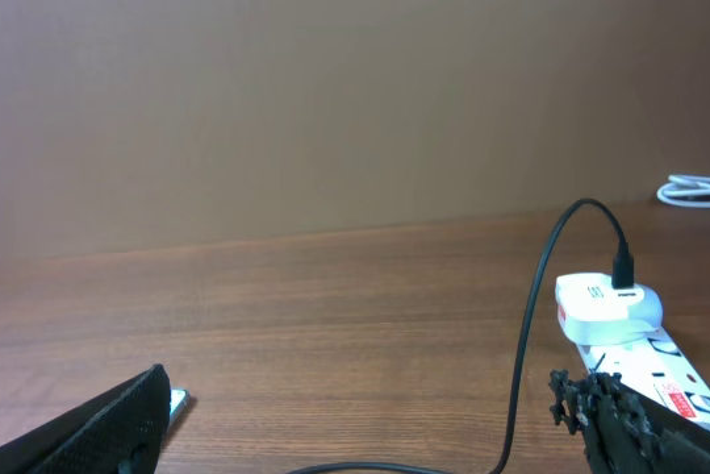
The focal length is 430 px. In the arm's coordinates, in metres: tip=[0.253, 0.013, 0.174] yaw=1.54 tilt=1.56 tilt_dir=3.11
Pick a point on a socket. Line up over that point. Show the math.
Socket: at (623, 316)
Where the gripper would land: below the image
Gap right in the image ≈ 0.161 m
Gap up in the image ≈ 0.182 m
Image right, in the arm's axes = (cos(yaw), sin(yaw)) = (cos(1.54), sin(1.54)) = (0.031, 1.000)
Image up, in the arm's axes = (-sin(yaw), cos(yaw)) = (-1.000, 0.031)
Move = gap right · image right + gap up · image up = 0.161 · (0.031, 1.000) + 0.182 · (-1.000, 0.031) = (-0.177, 0.167) m
New position = tip + move = (0.253, 0.013) + (-0.177, 0.167) = (0.076, 0.180) m
Distance to move = √((-0.177)² + 0.167²) = 0.243 m
Lined up already (within 0.02 m)? 0.243 ≥ 0.02, so no
